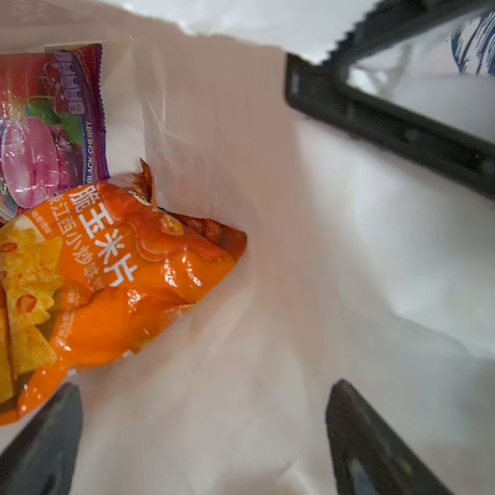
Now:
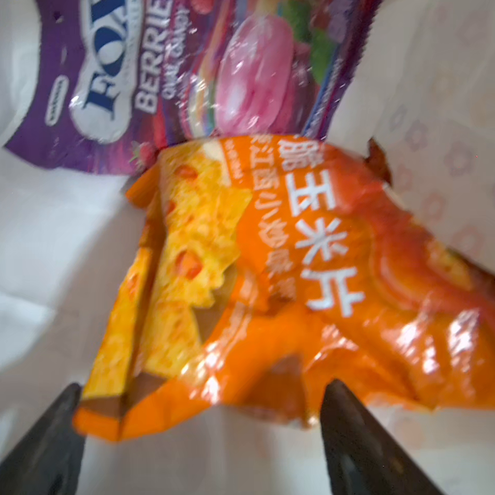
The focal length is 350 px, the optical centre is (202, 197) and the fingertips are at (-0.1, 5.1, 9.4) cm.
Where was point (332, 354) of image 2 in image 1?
[138, 305]
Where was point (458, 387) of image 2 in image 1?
[194, 284]
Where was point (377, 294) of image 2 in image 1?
[143, 261]
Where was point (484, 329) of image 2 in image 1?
[191, 250]
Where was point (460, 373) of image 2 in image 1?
[192, 278]
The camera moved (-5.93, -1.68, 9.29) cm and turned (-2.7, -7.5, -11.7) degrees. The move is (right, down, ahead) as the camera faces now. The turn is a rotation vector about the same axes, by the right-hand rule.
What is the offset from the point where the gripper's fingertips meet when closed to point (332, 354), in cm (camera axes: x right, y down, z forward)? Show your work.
Same point in image 1: (138, 305)
Lens distortion: small
With the camera's turn undone = (138, 305) rotated by (2.7, 7.5, 11.7) degrees = (167, 275)
Disparity in x = 167 - 332 = -165 px
Pixels from centre = 167 - 202 = -35 px
Depth = (focal length * move right - pixels from centre * move ahead) / disparity = (350 * (-5.93) - (-35) * 9.29) / (-165) = (-2075.5 - (-325.15)) / (-165) = -1750.35 / (-165) = 10.6 cm
Right of the camera: about 4.0 cm
Down from the camera: about 4.5 cm
From the fingertips = (right, down, depth) - fingertips = (4.0, 4.5, 10.6) - (-0.1, 5.1, 9.4) = (4.1, -0.6, 1.2) cm
Between the fingers? maybe
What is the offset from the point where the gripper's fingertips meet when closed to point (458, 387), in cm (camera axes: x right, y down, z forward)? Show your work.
Same point in image 1: (194, 284)
Lens distortion: small
With the camera's turn undone = (194, 284) rotated by (2.7, 7.5, 11.7) degrees = (224, 268)
Disparity in x = 224 - 458 = -234 px
Pixels from centre = 224 - 202 = 22 px
Depth = (focal length * move right - pixels from centre * move ahead) / disparity = (350 * (-5.93) - 22 * 9.29) / (-234) = (-2075.5 - 204.38) / (-234) = -2279.88 / (-234) = 9.7 cm
Right of the camera: about 7.2 cm
Down from the camera: about 5.0 cm
From the fingertips = (right, down, depth) - fingertips = (7.2, 5.0, 9.7) - (-0.1, 5.1, 9.4) = (7.3, -0.1, 0.3) cm
Between the fingers? no
